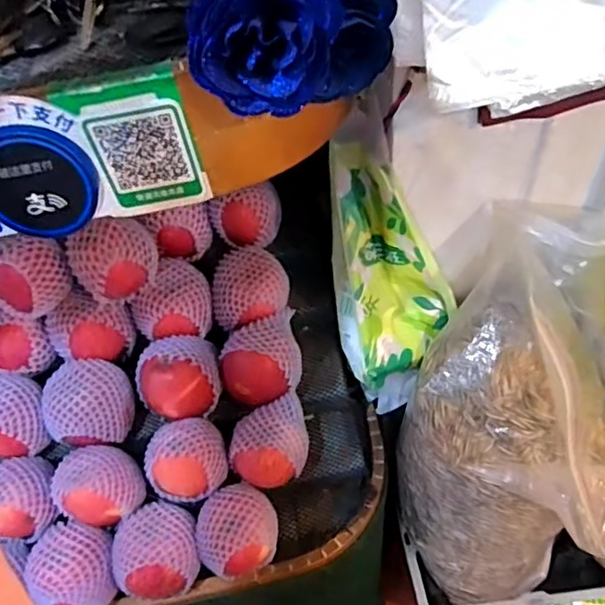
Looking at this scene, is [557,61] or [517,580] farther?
[517,580]

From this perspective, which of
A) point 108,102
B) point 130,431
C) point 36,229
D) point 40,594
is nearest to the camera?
point 108,102

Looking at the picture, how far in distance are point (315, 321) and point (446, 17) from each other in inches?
17.00

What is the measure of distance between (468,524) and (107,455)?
17.11 inches

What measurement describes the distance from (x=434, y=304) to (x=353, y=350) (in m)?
0.12

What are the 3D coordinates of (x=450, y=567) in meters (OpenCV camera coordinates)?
(0.205, 0.369, 0.747)

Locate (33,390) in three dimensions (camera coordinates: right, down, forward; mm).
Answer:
(-327, 112, 706)

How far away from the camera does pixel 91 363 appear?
0.70 meters

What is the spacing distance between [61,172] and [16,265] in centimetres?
28.6

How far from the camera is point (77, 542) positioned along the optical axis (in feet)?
2.14

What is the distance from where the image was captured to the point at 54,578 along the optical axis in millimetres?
628

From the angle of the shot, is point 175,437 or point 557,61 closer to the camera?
point 557,61

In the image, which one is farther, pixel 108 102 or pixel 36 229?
pixel 36 229

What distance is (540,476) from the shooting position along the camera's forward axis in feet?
1.83

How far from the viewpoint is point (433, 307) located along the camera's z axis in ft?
2.44

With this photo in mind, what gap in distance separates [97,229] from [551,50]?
484 millimetres

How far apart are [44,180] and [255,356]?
31.5cm

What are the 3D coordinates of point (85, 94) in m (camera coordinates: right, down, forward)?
(-0.140, -0.130, 0.400)

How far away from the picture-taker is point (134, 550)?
0.62 metres

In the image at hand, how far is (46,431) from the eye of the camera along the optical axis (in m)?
0.70

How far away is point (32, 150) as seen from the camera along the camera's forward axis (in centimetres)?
40.9

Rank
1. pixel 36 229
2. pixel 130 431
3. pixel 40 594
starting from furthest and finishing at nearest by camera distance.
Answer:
pixel 130 431
pixel 40 594
pixel 36 229

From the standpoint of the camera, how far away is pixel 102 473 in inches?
25.29
